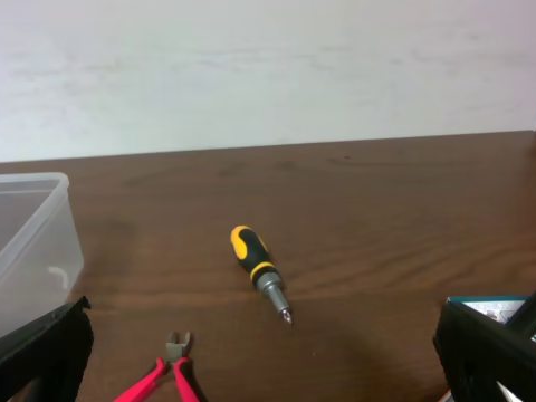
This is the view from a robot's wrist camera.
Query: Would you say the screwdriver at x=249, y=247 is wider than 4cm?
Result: No.
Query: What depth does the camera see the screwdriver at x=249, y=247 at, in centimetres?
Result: 35.1cm.
